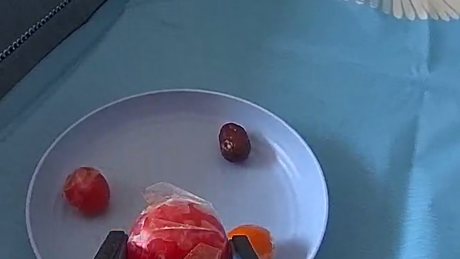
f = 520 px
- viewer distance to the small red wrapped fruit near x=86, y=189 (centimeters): 34
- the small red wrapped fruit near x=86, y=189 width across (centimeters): 4
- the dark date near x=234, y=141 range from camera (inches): 14
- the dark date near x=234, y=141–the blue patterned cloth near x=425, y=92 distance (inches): 8
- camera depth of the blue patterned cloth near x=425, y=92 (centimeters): 42
